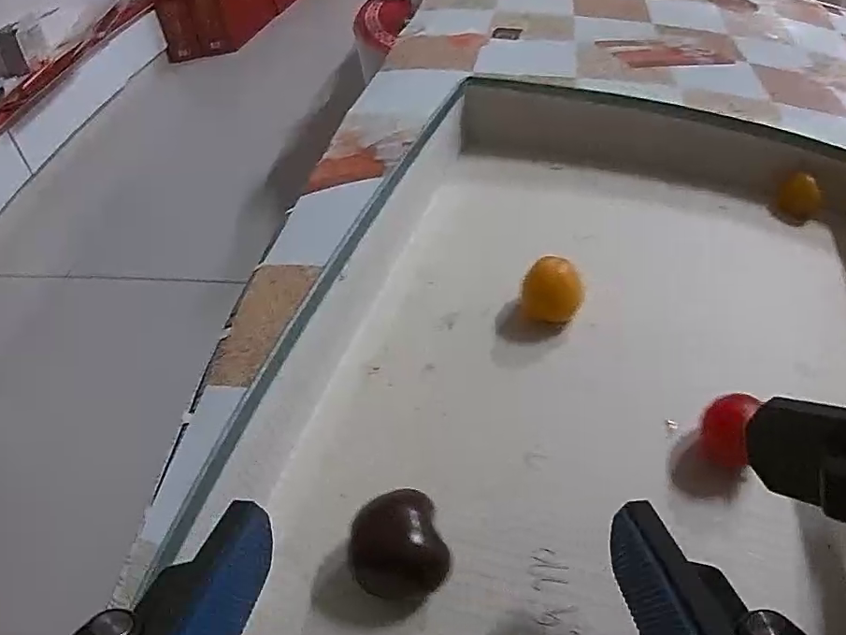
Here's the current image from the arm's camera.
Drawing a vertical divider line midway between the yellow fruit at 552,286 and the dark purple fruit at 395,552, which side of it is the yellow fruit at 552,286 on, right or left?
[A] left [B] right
B

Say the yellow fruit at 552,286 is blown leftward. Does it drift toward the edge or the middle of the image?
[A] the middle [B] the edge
A

